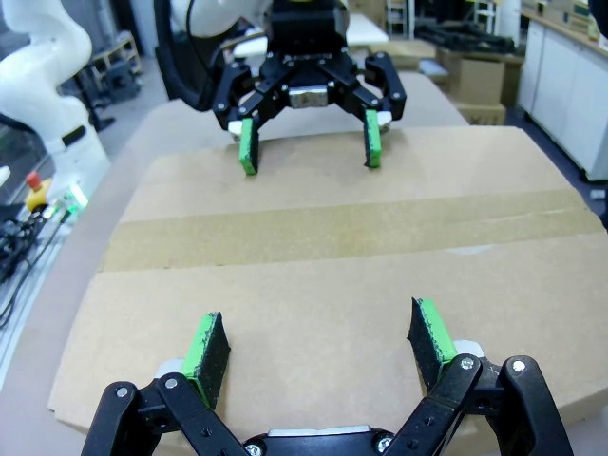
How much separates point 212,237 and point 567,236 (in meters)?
0.22

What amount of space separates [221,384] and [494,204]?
185 mm

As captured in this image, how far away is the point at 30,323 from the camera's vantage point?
29.5cm

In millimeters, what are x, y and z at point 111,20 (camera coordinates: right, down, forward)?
(-2703, -3002, 3647)

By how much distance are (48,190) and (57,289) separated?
1.458 ft

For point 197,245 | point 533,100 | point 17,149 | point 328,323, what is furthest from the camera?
point 17,149

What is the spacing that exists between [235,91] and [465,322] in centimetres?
24.0

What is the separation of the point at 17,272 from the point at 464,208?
0.78 m

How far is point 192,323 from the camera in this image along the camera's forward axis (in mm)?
155

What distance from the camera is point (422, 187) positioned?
0.704 feet

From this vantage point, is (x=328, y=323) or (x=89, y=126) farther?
(x=89, y=126)

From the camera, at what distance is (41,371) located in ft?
0.82

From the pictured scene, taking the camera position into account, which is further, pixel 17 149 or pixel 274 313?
pixel 17 149

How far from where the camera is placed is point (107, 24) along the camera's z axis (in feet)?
11.77

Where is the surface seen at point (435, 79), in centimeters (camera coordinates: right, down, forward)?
(75.5, -89.9, 176.7)

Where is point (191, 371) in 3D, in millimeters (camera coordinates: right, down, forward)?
(-36, 44, 101)

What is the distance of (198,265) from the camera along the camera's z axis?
18.2 cm

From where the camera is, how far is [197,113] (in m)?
0.61

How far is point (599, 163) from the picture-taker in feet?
5.10

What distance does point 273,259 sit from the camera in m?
0.18

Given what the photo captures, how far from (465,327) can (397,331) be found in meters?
0.03

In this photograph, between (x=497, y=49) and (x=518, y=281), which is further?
(x=497, y=49)

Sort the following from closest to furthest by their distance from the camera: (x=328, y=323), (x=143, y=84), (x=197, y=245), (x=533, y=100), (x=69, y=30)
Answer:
(x=328, y=323) → (x=197, y=245) → (x=69, y=30) → (x=533, y=100) → (x=143, y=84)
